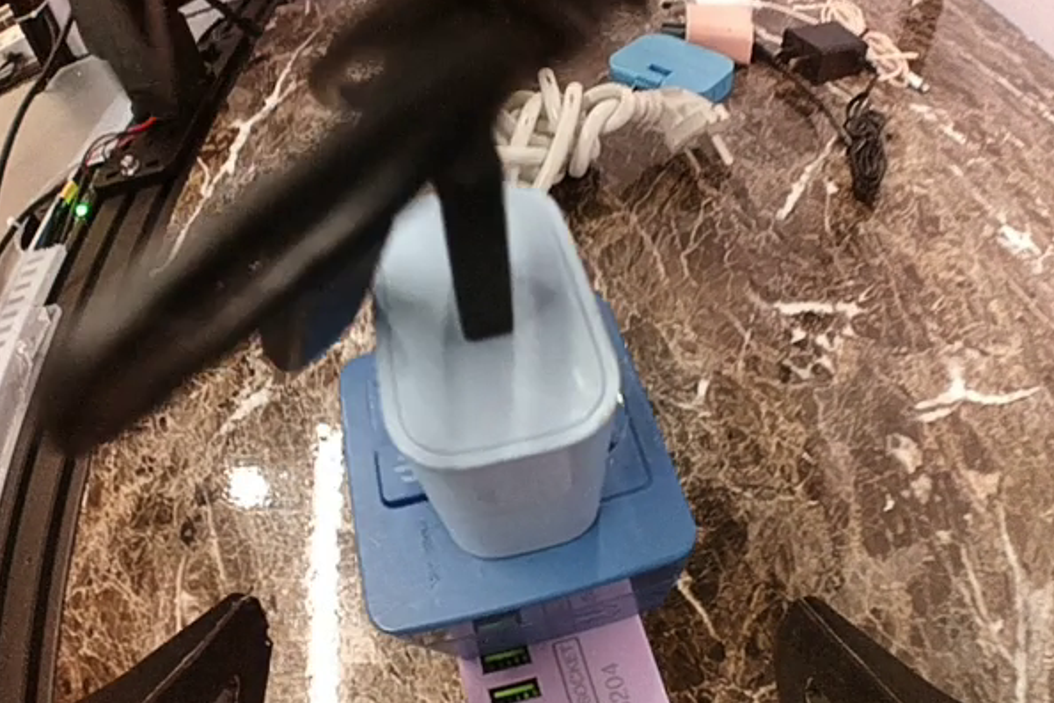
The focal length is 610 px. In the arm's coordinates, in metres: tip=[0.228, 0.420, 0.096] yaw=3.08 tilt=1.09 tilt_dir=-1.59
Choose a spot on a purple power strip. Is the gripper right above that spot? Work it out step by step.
Purple power strip: pixel (566, 700)
Where the gripper would land: (540, 669)
Error right in the picture ≈ 0.007 m
Error up in the picture ≈ -0.009 m
Picture right, in the arm's axes = (cos(yaw), sin(yaw)) = (cos(3.08), sin(3.08)) = (-0.998, 0.062)
Picture up, in the arm's axes = (-sin(yaw), cos(yaw)) = (-0.062, -0.998)
Move = error right × picture right + error up × picture up = 0.007 × (-0.998, 0.062) + (-0.009) × (-0.062, -0.998) = (-0.006, 0.009) m
Target = tip + move = (0.228, 0.420) + (-0.006, 0.009) = (0.222, 0.429) m
Distance to move = √((-0.006)² + 0.009²) = 0.011 m
Lined up (within 0.02 m)? 0.011 < 0.02, so yes
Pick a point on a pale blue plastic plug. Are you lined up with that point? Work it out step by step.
Pale blue plastic plug: pixel (495, 419)
Where the gripper would land: (540, 669)
Error right in the picture ≈ 0.000 m
Error up in the picture ≈ 0.021 m
Picture right, in the arm's axes = (cos(yaw), sin(yaw)) = (cos(3.08), sin(3.08)) = (-0.998, 0.062)
Picture up, in the arm's axes = (-sin(yaw), cos(yaw)) = (-0.062, -0.998)
Move = error right × picture right + error up × picture up = 0.000 × (-0.998, 0.062) + 0.021 × (-0.062, -0.998) = (-0.001, -0.021) m
Target = tip + move = (0.228, 0.420) + (-0.001, -0.021) = (0.227, 0.399) m
Distance to move = √((-0.001)² + (-0.021)²) = 0.021 m
Lined up (within 0.02 m)? 0.021 ≥ 0.02, so no
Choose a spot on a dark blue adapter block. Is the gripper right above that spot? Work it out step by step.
Dark blue adapter block: pixel (558, 570)
Where the gripper would land: (540, 669)
Error right in the picture ≈ 0.006 m
Error up in the picture ≈ 0.011 m
Picture right, in the arm's axes = (cos(yaw), sin(yaw)) = (cos(3.08), sin(3.08)) = (-0.998, 0.062)
Picture up, in the arm's axes = (-sin(yaw), cos(yaw)) = (-0.062, -0.998)
Move = error right × picture right + error up × picture up = 0.006 × (-0.998, 0.062) + 0.011 × (-0.062, -0.998) = (-0.007, -0.011) m
Target = tip + move = (0.228, 0.420) + (-0.007, -0.011) = (0.221, 0.409) m
Distance to move = √((-0.007)² + (-0.011)²) = 0.013 m
Lined up (within 0.02 m)? 0.013 < 0.02, so yes
